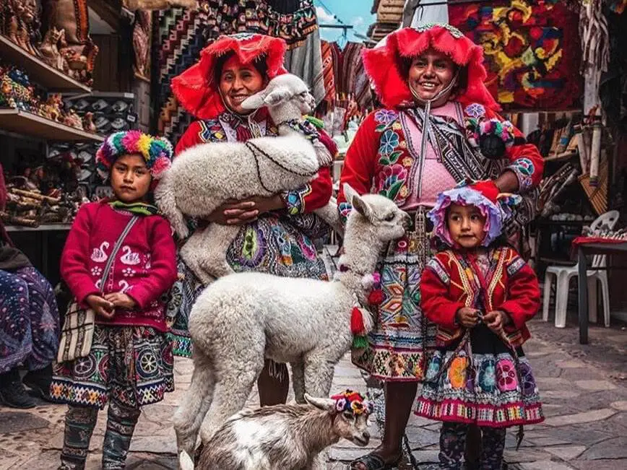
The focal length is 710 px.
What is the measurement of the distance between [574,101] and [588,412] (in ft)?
9.52

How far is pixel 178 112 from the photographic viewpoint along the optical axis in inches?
279

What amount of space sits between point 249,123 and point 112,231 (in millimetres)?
762

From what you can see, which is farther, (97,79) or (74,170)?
(97,79)

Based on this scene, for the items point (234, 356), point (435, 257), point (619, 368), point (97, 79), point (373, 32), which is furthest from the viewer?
point (373, 32)

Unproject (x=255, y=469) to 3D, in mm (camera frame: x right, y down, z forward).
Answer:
(-200, 806, 2443)

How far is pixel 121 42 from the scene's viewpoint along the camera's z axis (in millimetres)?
7961

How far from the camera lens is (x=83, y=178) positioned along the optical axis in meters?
6.83

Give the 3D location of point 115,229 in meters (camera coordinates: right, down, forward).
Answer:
(-0.85, -0.03, 3.08)

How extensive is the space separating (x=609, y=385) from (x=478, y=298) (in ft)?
10.1

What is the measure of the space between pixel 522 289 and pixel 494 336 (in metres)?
0.24

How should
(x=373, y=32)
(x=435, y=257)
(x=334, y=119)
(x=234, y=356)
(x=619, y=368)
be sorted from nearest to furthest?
(x=234, y=356) → (x=435, y=257) → (x=619, y=368) → (x=334, y=119) → (x=373, y=32)

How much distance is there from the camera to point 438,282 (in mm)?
3051

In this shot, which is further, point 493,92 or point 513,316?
point 493,92

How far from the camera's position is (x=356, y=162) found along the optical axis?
3348 mm

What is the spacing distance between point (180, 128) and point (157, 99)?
1.73 ft

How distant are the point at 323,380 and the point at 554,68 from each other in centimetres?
452

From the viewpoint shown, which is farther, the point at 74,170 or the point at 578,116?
the point at 578,116

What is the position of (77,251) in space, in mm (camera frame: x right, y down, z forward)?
(-1006, 71, 3037)

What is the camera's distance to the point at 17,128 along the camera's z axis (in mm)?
5871

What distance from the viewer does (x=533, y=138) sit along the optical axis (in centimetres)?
1066

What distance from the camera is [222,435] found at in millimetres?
2523

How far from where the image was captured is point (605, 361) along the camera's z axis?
6383 millimetres
